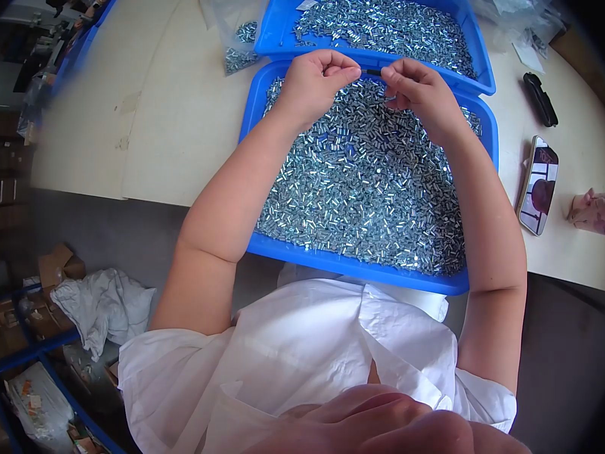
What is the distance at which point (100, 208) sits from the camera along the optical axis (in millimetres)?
1397

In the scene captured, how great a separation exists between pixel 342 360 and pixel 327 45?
0.439m

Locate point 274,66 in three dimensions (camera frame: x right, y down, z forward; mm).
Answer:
(-38, -251, 299)

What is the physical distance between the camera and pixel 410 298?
38.6 centimetres

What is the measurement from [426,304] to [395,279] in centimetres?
17.4

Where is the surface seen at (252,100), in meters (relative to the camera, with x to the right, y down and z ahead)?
(-0.071, -0.191, 0.308)

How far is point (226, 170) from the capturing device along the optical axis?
258mm

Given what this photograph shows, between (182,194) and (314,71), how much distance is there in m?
0.312

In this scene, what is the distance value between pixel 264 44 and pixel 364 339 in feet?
1.479

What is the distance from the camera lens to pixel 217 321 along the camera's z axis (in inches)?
8.23

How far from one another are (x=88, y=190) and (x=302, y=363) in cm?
72.6

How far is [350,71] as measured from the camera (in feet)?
0.726

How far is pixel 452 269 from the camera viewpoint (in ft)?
0.953

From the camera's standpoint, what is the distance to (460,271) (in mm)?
286

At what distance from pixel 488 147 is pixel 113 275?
83.60 inches

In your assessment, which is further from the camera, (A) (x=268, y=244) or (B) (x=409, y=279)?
(A) (x=268, y=244)

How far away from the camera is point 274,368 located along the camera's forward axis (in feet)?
0.568

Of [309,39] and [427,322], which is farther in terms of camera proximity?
[309,39]

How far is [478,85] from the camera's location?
236mm

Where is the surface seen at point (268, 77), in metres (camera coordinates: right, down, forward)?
(-0.048, -0.229, 0.302)
